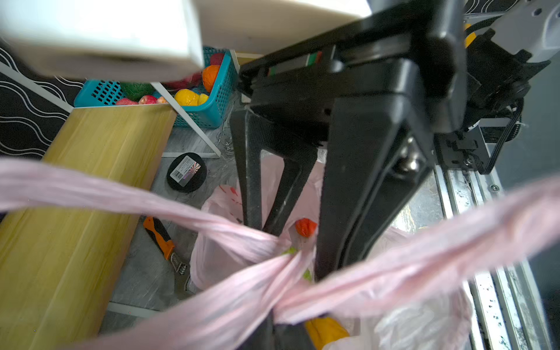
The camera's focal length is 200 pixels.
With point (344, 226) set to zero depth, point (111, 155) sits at 20.5 cm.
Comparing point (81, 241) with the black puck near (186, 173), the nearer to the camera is point (81, 241).
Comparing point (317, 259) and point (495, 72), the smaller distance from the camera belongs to point (317, 259).
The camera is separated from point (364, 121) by 5.7 cm.
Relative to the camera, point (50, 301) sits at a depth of 20.4 cm.
